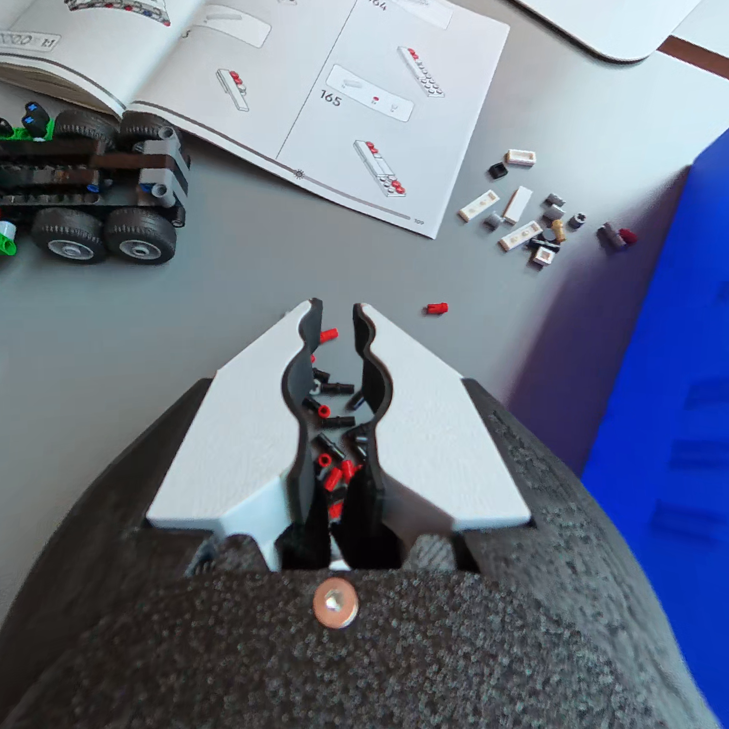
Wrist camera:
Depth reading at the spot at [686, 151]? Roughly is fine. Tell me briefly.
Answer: It's roughly 0.24 m from the lens.
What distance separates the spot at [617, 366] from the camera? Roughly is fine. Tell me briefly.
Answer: It's 0.20 m away.
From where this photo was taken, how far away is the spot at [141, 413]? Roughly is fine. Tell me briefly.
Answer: Roughly 0.17 m from the viewpoint.
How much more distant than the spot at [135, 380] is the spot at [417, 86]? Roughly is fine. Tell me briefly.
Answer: That's about 0.05 m.
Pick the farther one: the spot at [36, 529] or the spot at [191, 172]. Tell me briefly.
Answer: The spot at [191, 172] is farther.
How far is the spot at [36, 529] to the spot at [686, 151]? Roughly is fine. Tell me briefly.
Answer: Best guess: 0.41 m.
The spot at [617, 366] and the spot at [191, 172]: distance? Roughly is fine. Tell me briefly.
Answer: Around 0.25 m.
